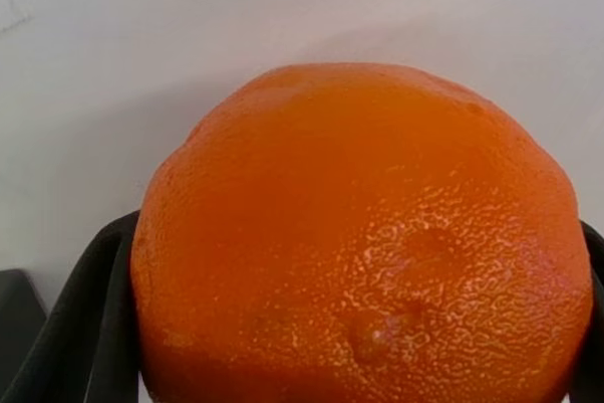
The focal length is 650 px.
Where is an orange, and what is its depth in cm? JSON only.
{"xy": [360, 266], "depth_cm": 7.9}
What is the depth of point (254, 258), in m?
0.082
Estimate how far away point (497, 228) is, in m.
0.083
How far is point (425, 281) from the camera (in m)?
0.080
